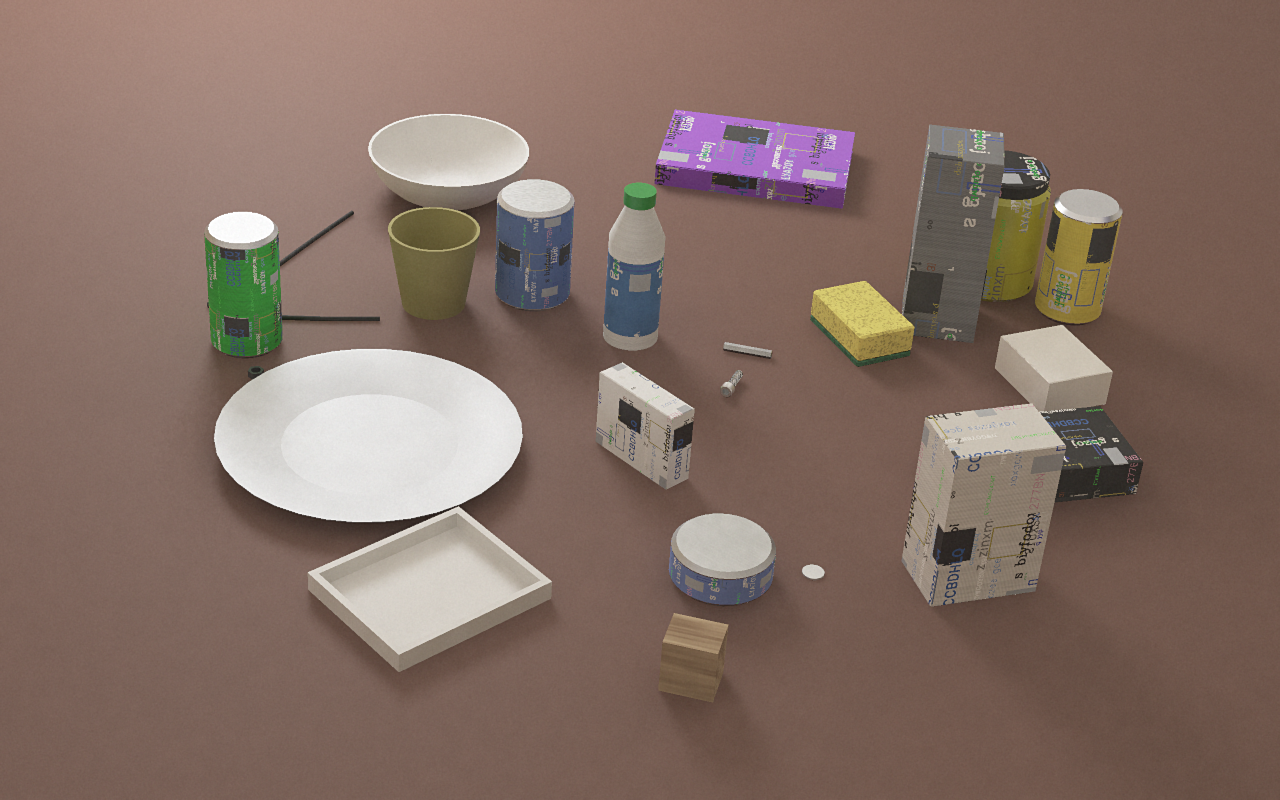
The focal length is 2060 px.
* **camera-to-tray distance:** 164 centimeters
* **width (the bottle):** 5 centimeters
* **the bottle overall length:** 16 centimeters
